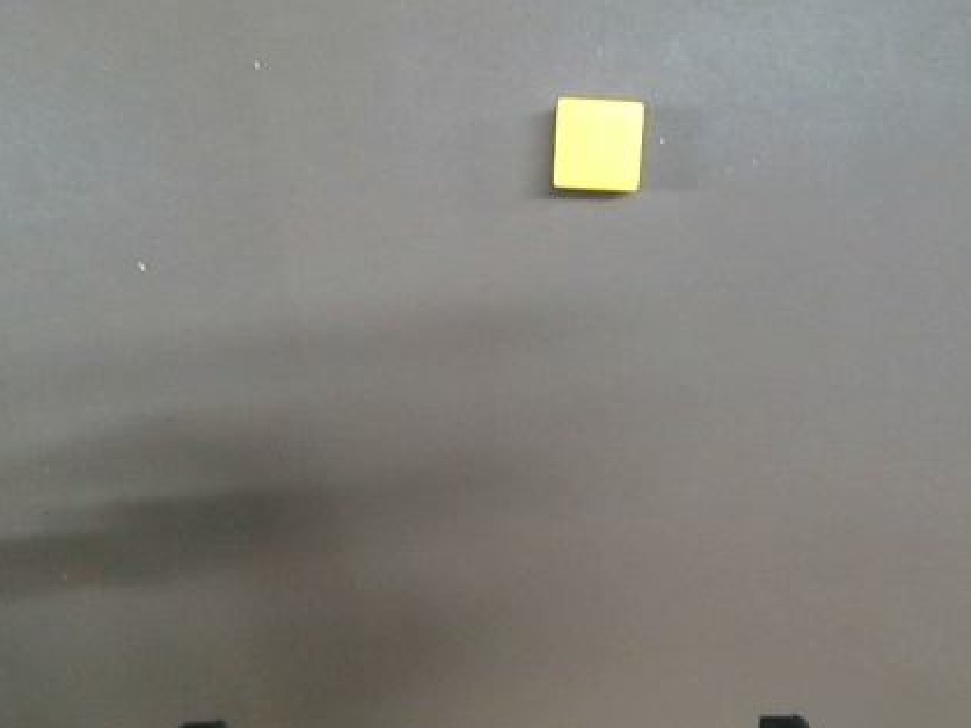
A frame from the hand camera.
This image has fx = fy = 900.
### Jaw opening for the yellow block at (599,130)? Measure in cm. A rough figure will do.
5 cm.

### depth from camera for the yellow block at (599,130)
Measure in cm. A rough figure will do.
53 cm.

